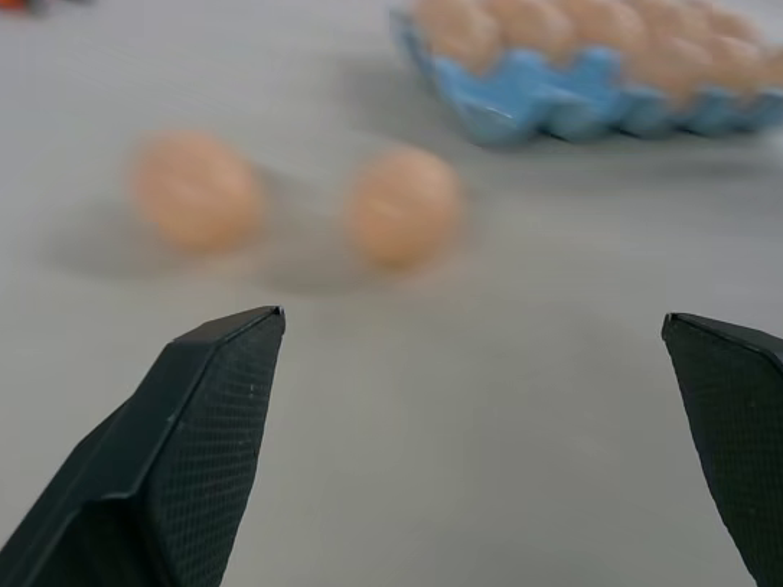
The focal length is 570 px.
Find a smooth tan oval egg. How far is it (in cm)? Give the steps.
Position in the image: (404, 205)
Edge pixels: (404, 147), (404, 267)
Size in pixels = 267 - 147 = 120 px
Real size ~ 4.1 cm
Distance from the camera = focal length * real size / size in pixels = 570 * 4.1 / 120 = 19.5 cm
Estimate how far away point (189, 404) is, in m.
0.065
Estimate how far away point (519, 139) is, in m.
0.279
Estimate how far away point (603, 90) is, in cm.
28.1
